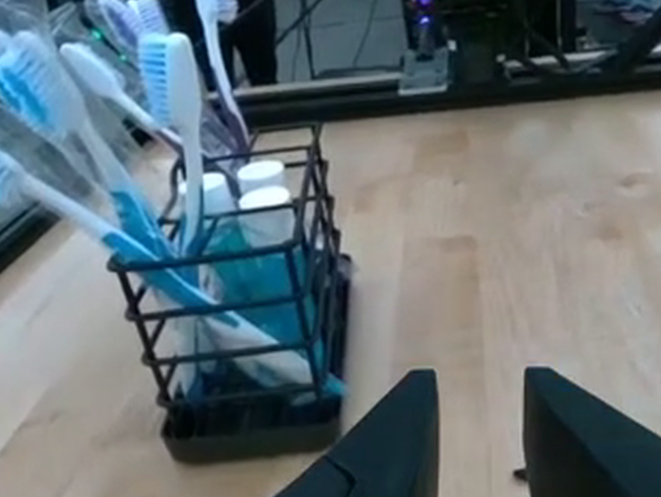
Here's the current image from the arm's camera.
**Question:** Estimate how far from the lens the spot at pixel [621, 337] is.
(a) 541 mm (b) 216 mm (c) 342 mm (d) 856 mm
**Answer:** (c)

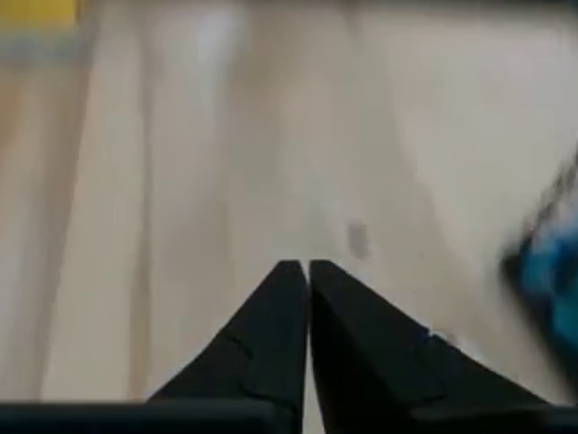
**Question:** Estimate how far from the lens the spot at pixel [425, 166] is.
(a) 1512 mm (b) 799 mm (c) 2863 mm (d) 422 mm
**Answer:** (d)

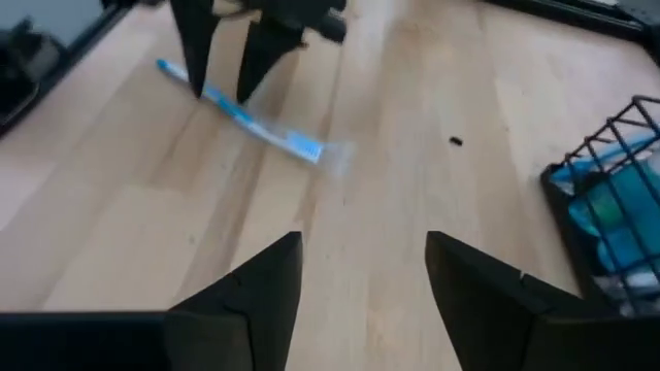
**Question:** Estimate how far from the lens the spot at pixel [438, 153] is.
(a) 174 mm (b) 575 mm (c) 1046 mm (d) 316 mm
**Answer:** (d)

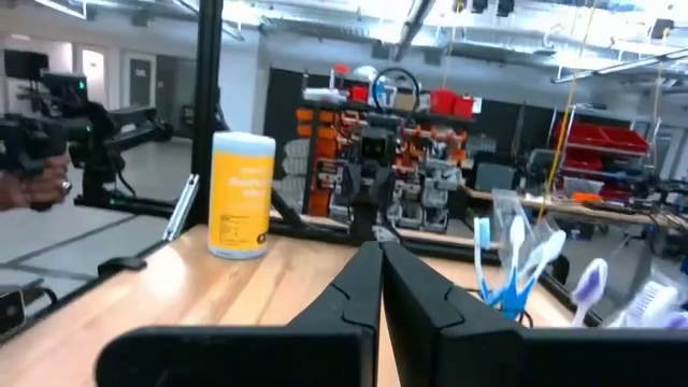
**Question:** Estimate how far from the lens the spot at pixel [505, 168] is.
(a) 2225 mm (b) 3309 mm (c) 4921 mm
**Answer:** (a)

